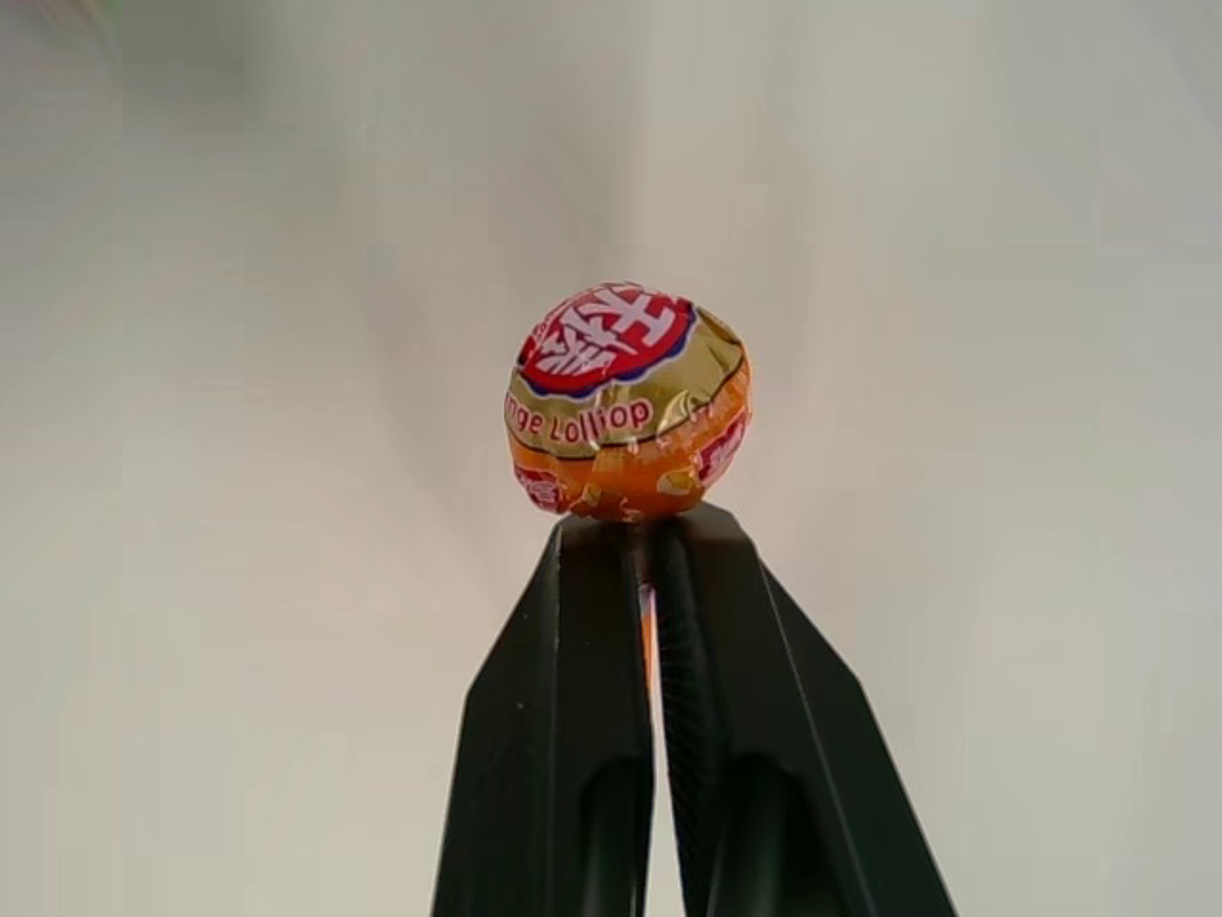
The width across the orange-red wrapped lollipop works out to 27 mm.
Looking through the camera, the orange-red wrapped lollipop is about 79 mm away.
